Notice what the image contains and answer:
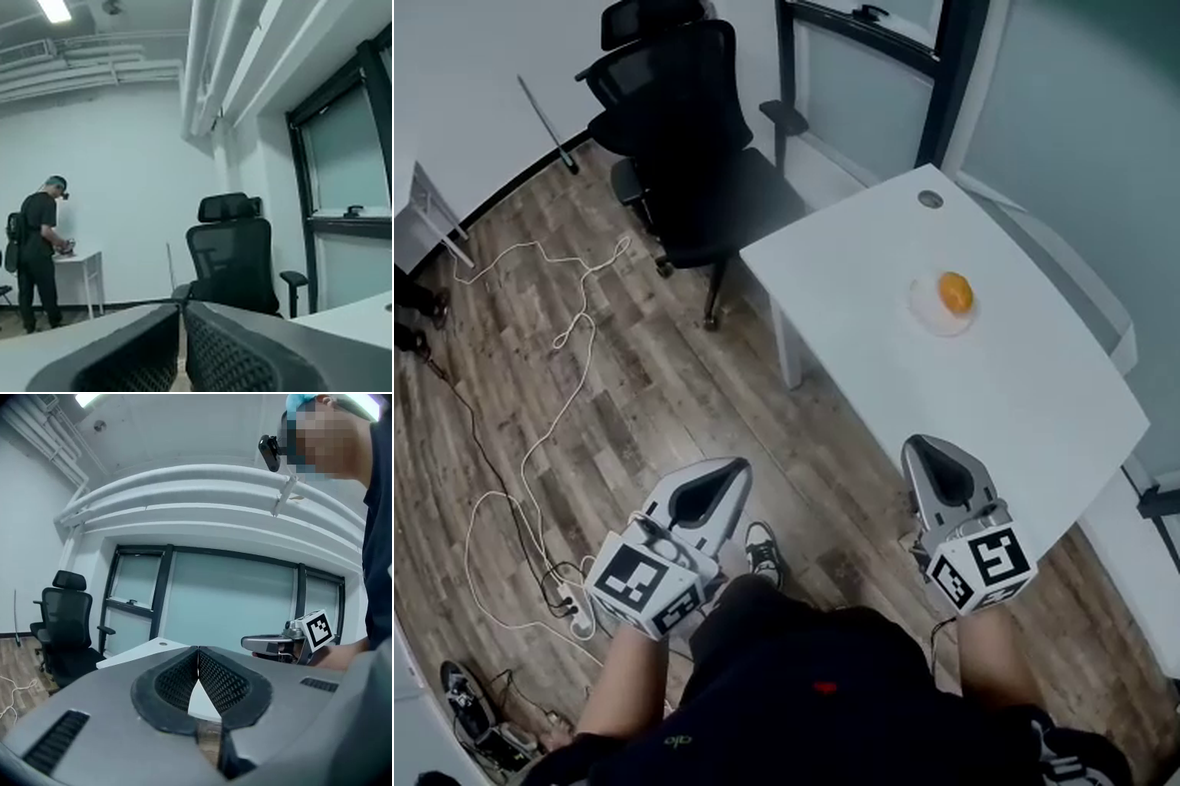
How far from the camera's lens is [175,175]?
9.678 feet

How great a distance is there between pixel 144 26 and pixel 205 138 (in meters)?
1.586

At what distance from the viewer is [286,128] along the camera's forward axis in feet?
6.280

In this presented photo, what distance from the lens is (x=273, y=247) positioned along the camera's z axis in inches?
72.90

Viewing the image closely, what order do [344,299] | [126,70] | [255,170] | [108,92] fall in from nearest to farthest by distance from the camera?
[344,299], [255,170], [126,70], [108,92]

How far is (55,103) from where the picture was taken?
282.9 centimetres

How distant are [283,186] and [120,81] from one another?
7.199 ft

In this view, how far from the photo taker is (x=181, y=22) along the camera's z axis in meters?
2.538

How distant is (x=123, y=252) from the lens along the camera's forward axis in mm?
2813

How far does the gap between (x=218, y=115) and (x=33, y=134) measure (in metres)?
2.374

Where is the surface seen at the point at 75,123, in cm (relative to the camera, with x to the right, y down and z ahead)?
(-154.7, -92.5, 284.2)

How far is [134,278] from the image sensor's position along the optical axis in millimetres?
2809

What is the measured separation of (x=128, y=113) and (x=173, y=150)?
2.493 feet

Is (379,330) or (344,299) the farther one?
(344,299)

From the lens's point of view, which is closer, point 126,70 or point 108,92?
point 126,70

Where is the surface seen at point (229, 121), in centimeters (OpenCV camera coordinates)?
(37.4, -80.7, 258.2)

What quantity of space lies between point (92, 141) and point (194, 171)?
1331mm

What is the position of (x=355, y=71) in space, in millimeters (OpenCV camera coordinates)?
(858, -649, 1088)

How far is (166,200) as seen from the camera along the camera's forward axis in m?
2.918

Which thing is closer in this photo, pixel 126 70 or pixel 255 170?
pixel 255 170

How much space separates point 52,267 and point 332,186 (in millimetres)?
2655

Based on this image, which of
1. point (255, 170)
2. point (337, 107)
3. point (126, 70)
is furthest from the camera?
point (126, 70)

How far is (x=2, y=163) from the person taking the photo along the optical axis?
264.2cm
